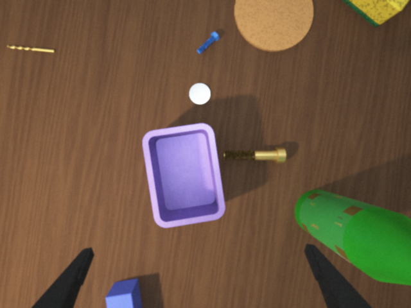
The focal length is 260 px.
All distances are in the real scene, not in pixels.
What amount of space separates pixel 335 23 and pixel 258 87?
0.123 m

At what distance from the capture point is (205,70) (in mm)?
311

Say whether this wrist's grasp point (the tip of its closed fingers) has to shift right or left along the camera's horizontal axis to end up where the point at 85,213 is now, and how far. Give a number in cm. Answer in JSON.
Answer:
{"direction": "left", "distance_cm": 13.8}

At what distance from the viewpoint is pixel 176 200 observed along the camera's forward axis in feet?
1.010

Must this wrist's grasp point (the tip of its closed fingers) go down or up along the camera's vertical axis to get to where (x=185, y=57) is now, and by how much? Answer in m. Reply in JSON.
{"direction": "up", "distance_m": 0.157}

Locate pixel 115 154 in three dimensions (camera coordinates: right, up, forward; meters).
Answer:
(-0.106, 0.000, 0.307)

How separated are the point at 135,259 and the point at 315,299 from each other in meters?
0.223

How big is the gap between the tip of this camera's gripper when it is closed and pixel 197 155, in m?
0.194

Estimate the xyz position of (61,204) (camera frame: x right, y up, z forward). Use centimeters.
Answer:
(-16.8, -5.9, 30.5)

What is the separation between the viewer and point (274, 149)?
1.035 feet

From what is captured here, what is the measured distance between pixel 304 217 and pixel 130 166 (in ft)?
0.675

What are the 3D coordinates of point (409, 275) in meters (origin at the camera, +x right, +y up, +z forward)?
(0.130, -0.077, 0.166)

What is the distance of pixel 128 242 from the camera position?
309mm

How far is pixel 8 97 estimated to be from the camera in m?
0.301

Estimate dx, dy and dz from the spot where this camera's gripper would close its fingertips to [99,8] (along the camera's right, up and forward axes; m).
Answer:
(-0.121, 0.213, 0.185)

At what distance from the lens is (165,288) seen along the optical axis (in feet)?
1.021

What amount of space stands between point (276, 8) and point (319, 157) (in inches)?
7.30

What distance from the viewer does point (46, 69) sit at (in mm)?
303

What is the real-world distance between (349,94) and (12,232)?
0.431m

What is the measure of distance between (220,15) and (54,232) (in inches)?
12.63

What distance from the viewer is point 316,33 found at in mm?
317

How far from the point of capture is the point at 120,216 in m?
0.308
